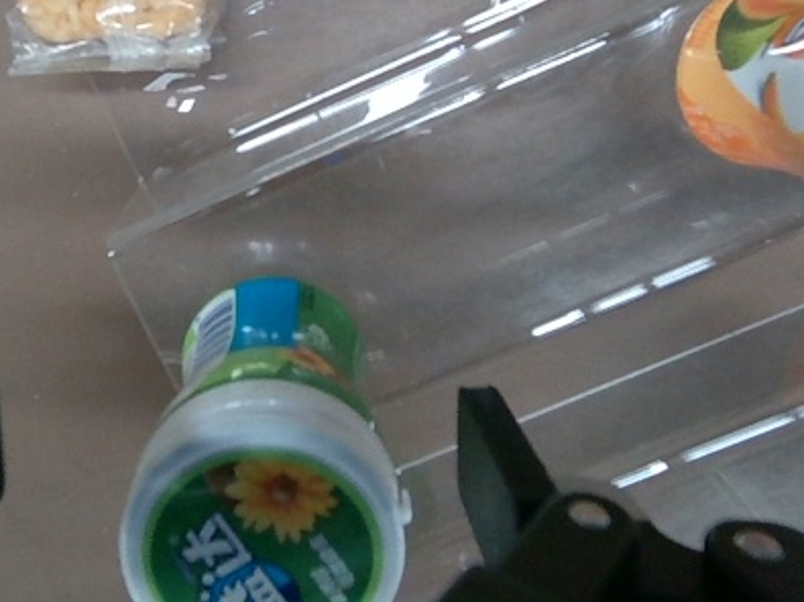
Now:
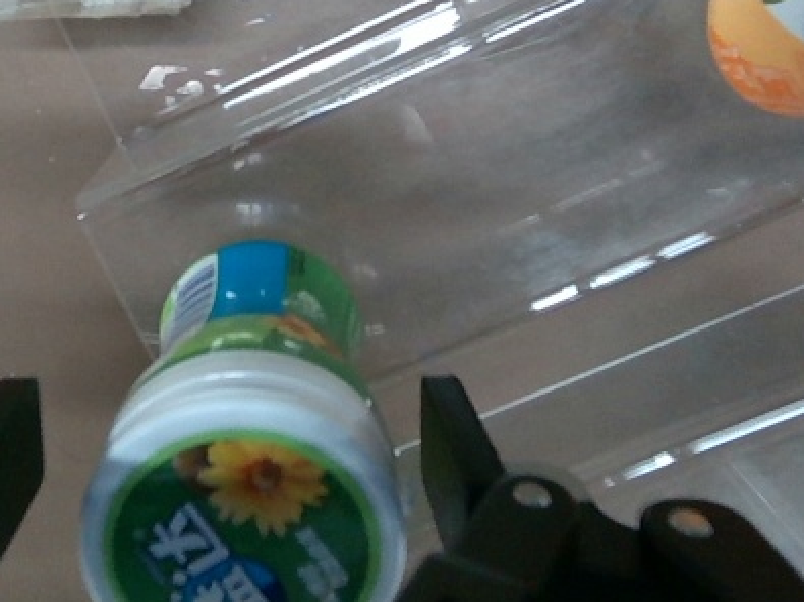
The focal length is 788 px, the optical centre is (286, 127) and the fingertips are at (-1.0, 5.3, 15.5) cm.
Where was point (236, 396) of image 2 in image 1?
[255, 421]
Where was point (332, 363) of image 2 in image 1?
[339, 390]
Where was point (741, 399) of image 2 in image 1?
[728, 418]
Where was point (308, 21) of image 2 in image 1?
[316, 69]
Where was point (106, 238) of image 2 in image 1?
[133, 274]
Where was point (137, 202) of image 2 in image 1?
[160, 241]
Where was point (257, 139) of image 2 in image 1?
[270, 185]
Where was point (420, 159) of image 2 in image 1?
[419, 201]
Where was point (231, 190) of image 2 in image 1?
[245, 229]
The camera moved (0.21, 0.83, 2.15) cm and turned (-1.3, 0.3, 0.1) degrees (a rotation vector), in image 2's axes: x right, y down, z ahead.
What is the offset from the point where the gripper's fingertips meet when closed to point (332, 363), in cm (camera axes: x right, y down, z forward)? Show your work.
Match in image 1: (339, 390)
Lens distortion: small
Without the rotation = (339, 390) rotated by (1.3, -0.3, -0.1) degrees = (335, 370)
Disparity in y = 370 − 363 = 7 px, too small to triangulate
Depth by eye ≈ 14.3 cm
Right of the camera = (x − centre x) × depth ÷ focal length = (332 − 286) × 14.3 ÷ 788 = 0.8 cm
Down from the camera = (y − centre y) × depth ÷ focal length = (363 − 127) × 14.3 ÷ 788 = 4.3 cm
Offset = (right, down, depth) − fingertips = (0.8, 4.3, 14.3) − (-1.0, 5.3, 15.5) = (1.8, -1.0, -1.2) cm
Would the fingertips close on that exact spot? maybe
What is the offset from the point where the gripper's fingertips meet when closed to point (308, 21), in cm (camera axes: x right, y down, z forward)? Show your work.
Match in image 1: (316, 69)
Lens distortion: small
Without the rotation = (316, 69) rotated by (1.3, -0.3, -0.1) degrees = (312, 51)
Disparity in y = 51 − 21 = 30 px
Pixels from centre = 51 − 127 = -76 px
Depth = (focal length × move down − pixels from centre × move ahead) ÷ disparity = (788 × 0.83 − (-76) × 2.15) ÷ 30 = (654.04 − (-163.4)) ÷ 30 = 817.44 ÷ 30 = 27.2 cm
Right of the camera = (x − centre x) × depth ÷ focal length = (308 − 286) × 27.2 ÷ 788 = 0.8 cm
Down from the camera = (y − centre y) × depth ÷ focal length = (21 − 127) × 27.2 ÷ 788 = -3.7 cm
Offset = (right, down, depth) − fingertips = (0.8, -3.7, 27.2) − (-1.0, 5.3, 15.5) = (1.8, -9.0, 11.7) cm
Would the fingertips close on that exact spot? no
